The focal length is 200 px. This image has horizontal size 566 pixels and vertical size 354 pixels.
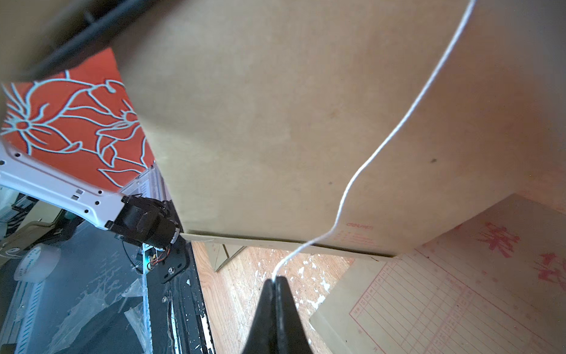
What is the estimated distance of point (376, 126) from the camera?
10.7 centimetres

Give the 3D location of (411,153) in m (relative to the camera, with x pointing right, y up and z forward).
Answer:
(0.075, 0.013, 0.121)

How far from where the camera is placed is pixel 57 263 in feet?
1.92

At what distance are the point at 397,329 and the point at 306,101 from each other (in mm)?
327

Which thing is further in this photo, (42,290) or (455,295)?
(42,290)

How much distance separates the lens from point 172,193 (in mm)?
147

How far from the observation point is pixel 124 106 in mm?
555

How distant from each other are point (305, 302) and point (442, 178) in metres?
0.28

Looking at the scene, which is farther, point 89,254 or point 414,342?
point 89,254

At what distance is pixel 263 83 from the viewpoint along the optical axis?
3.53 inches

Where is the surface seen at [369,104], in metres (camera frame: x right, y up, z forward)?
(0.041, 0.033, 0.098)

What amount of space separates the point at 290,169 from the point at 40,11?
0.373 ft

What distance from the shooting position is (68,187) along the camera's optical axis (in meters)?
0.32

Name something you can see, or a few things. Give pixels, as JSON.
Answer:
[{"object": "white string", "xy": [406, 118]}]

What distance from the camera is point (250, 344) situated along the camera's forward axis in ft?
0.20

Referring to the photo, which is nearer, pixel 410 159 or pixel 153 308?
pixel 410 159

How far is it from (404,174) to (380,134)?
0.133 feet

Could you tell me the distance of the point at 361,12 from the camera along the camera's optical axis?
7.3 cm
